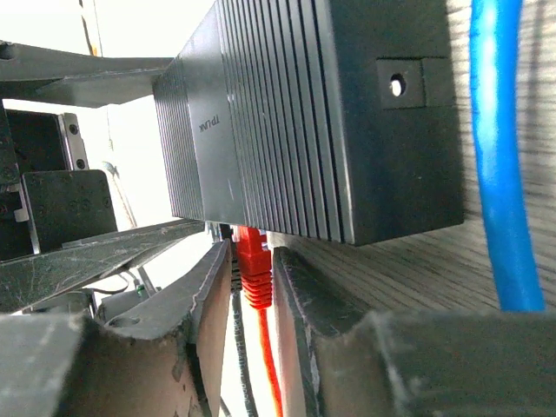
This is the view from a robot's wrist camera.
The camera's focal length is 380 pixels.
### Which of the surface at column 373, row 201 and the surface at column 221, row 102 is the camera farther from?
The surface at column 221, row 102

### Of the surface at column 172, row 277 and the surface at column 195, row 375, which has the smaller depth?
The surface at column 195, row 375

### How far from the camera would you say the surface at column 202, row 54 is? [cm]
11.7 centimetres

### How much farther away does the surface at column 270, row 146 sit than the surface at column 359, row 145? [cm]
2.3 centimetres

